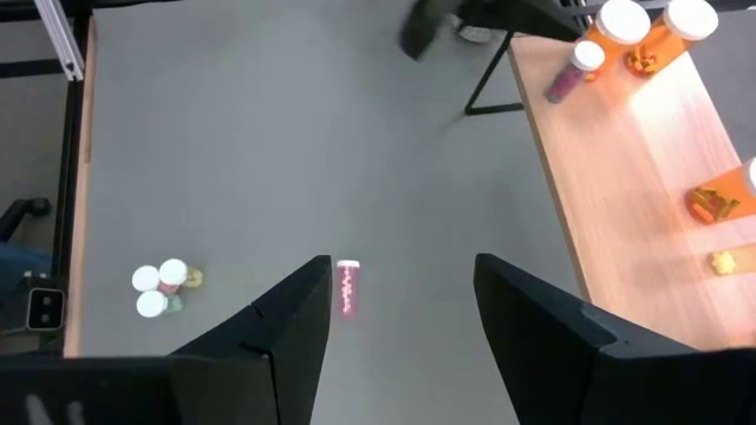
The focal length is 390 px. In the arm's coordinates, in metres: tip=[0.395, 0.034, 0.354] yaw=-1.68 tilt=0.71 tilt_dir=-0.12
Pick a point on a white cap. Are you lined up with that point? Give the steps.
White cap: pixel (691, 18)
Where the gripper would land if lowered straight down: (381, 333)
Offset right in the picture ≈ 0.272 m
Offset up in the picture ≈ 0.259 m
Picture right, in the arm's axes = (cos(yaw), sin(yaw)) = (cos(-1.68), sin(-1.68)) = (-0.109, -0.994)
Picture up, in the arm's axes = (-sin(yaw), cos(yaw)) = (0.994, -0.109)
Move = offset right × picture right + offset up × picture up = 0.272 × (-0.109, -0.994) + 0.259 × (0.994, -0.109) = (0.228, -0.299) m
Goal = tip + move = (0.395, 0.034) + (0.228, -0.299) = (0.623, -0.265) m
Length of the move = √(0.228² + (-0.299)²) = 0.376 m
Lined up (within 0.02 m)? 0.376 ≥ 0.02, so no
